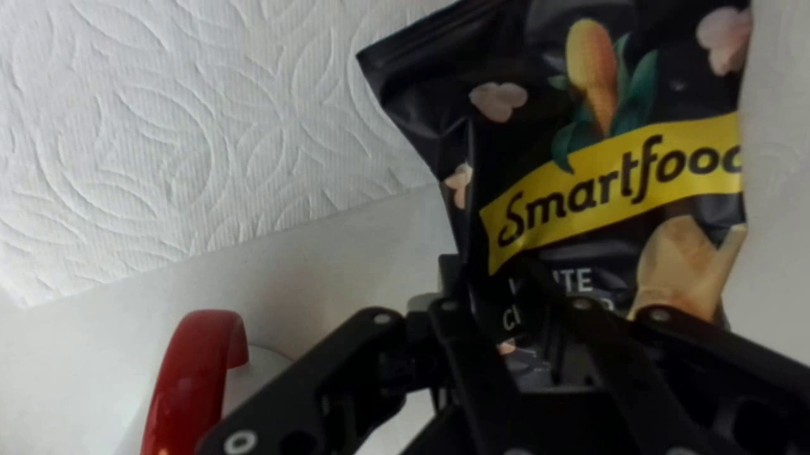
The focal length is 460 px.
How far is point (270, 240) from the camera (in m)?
0.181
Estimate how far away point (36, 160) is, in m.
0.155
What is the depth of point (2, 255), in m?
0.164
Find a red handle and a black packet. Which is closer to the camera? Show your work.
Red handle: at (196, 379), depth: about 11.6 cm
Black packet: at (601, 184), depth: about 15.4 cm
Compare the depths: 11.6 < 15.4
Answer: red handle
